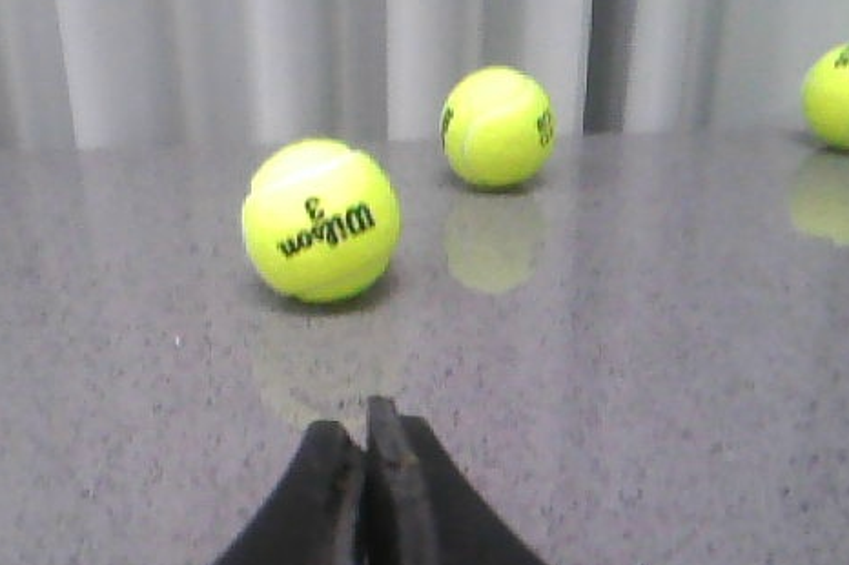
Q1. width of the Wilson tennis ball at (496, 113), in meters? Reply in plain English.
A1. The breadth of the Wilson tennis ball at (496, 113) is about 0.066 meters.

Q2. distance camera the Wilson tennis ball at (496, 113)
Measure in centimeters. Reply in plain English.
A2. The distance between the lens and the Wilson tennis ball at (496, 113) is 51.0 centimeters.

